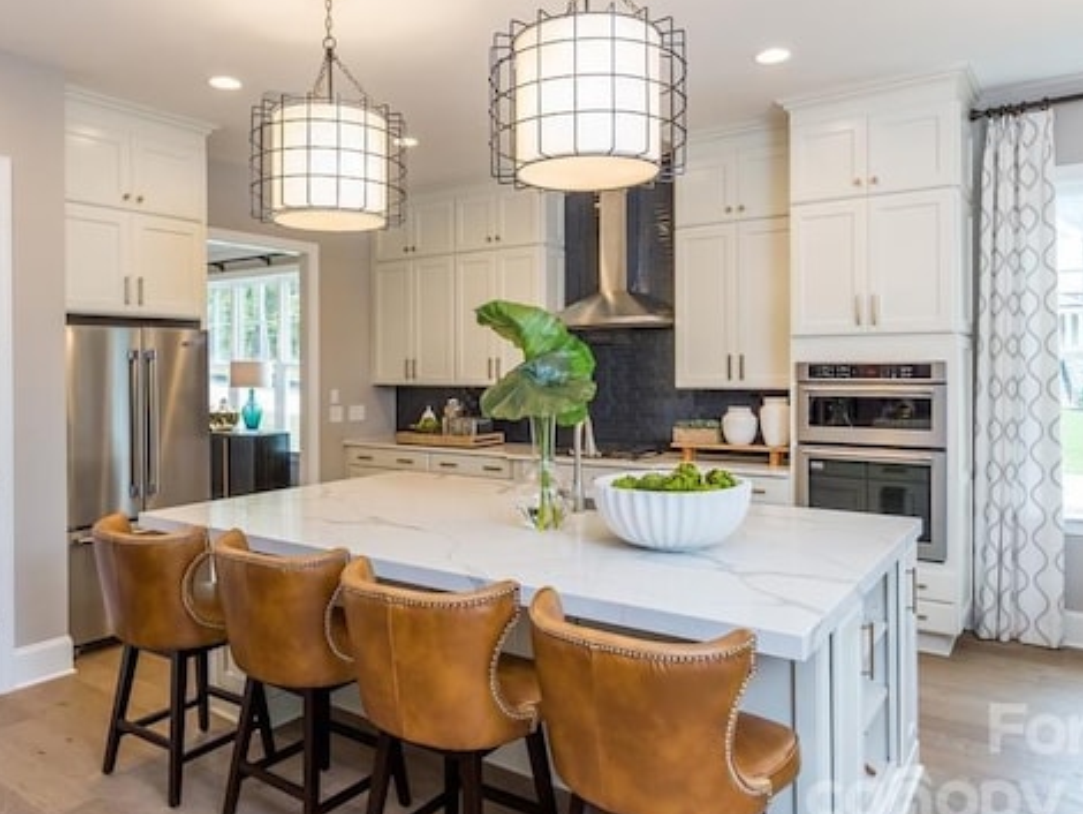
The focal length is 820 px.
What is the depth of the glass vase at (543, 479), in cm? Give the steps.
Edges: (532, 416), (546, 530)
Physical size ≈ 37.4 cm
Apparent size = √((546 - 532)² + (530 - 416)²) = 115 px
Depth = focal length × physical size / apparent size = 820 × 37.4 / 115 = 266.7 cm
